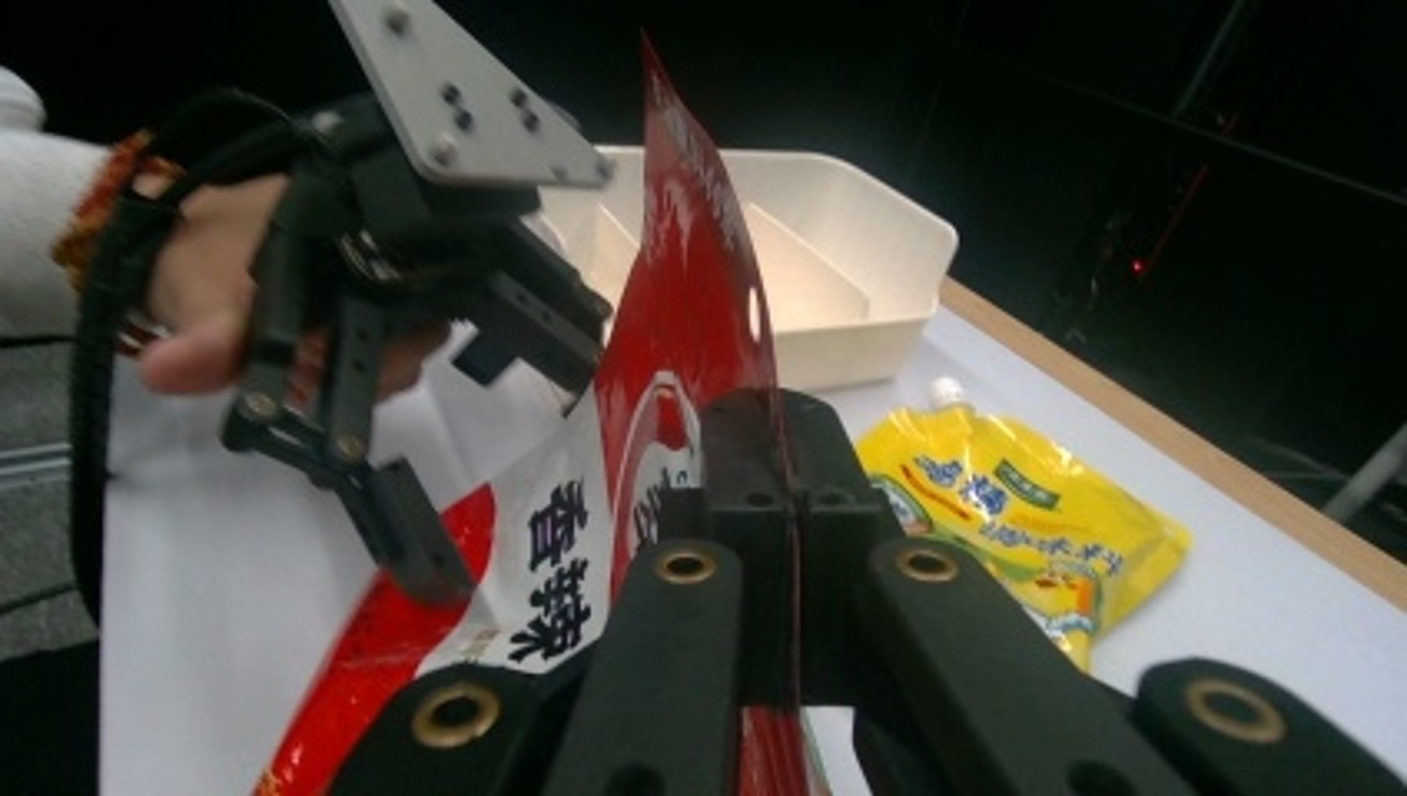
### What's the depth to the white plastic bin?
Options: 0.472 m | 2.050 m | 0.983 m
0.472 m

